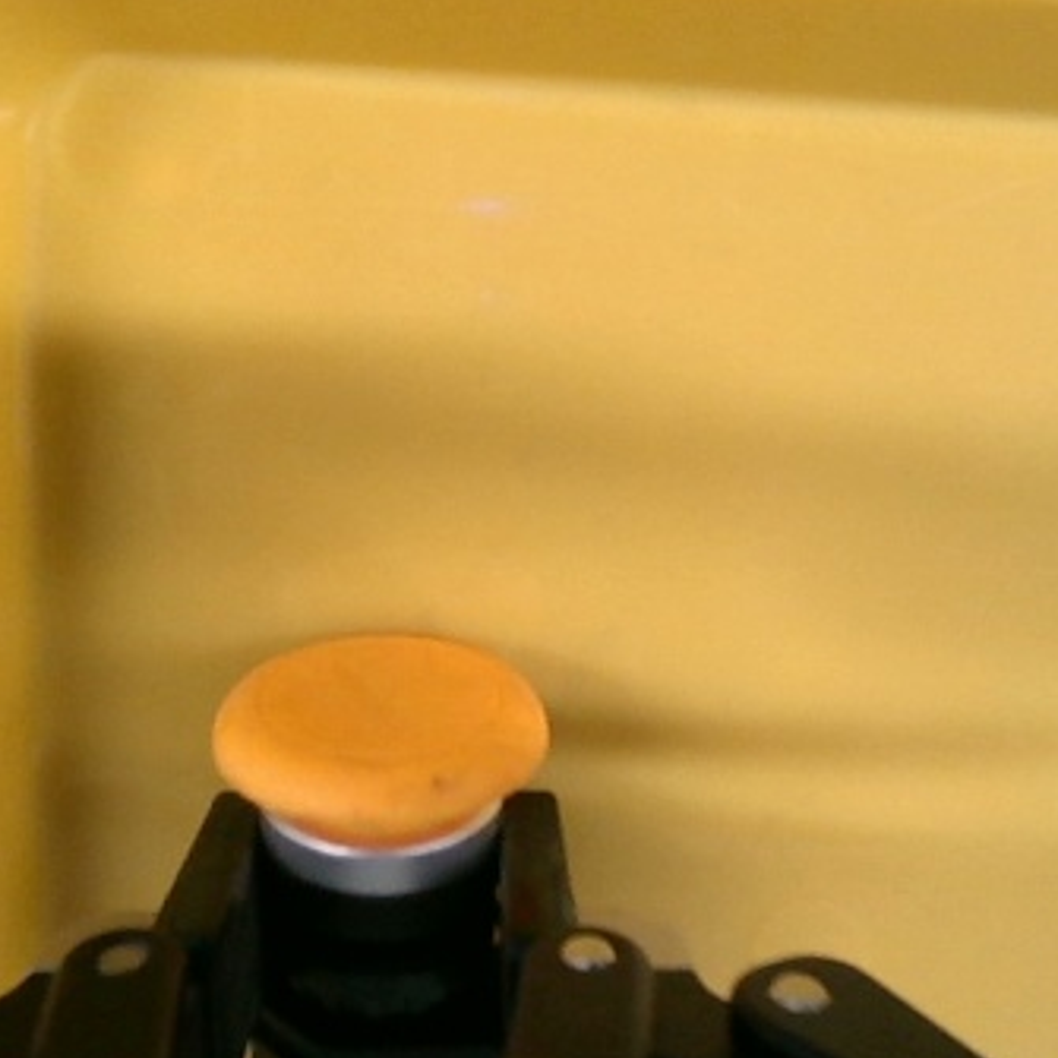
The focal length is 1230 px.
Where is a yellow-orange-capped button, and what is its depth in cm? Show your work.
Position in the image: (377, 743)
Edges: (216, 742), (547, 742)
Size in pixels = 547 - 216 = 331 px
Physical size ≈ 3.9 cm
Depth = focal length * physical size / size in pixels = 1230 * 3.9 / 331 = 14.5 cm
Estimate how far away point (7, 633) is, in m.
0.157
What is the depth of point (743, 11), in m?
0.124
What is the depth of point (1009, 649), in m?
0.158
